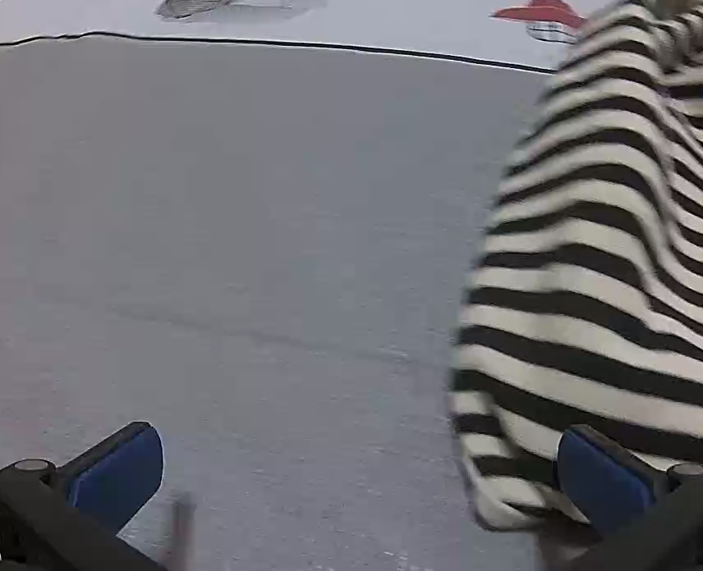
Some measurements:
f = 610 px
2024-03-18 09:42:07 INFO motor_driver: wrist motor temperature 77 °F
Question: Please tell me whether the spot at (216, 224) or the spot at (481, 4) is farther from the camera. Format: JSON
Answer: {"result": "spot at (481, 4)"}

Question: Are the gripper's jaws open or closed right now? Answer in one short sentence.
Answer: The gripper is open.

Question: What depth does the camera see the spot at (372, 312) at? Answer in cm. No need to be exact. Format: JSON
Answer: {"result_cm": 23}

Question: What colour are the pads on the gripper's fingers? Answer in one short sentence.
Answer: The pads are blue.

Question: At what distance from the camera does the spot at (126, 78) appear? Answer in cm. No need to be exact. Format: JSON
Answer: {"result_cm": 34}

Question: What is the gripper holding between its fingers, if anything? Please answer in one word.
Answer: Nothing

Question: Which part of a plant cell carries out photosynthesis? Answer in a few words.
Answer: The chloroplast

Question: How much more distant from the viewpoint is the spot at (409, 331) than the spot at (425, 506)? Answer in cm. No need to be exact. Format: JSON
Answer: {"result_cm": 4}

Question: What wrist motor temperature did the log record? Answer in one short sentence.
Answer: The log recorded a wrist motor temperature of 77 °F.

